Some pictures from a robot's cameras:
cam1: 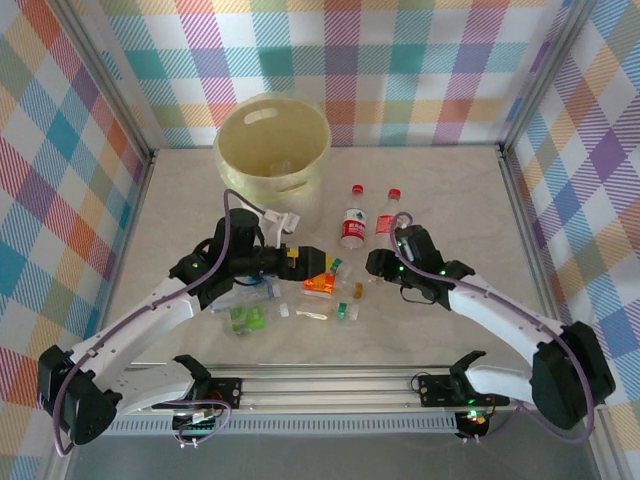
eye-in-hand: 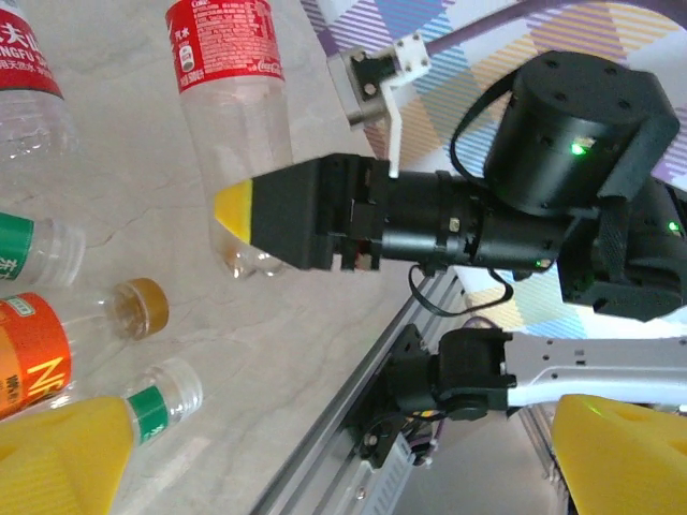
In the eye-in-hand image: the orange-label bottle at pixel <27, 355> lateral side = left
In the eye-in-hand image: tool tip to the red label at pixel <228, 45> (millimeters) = 212
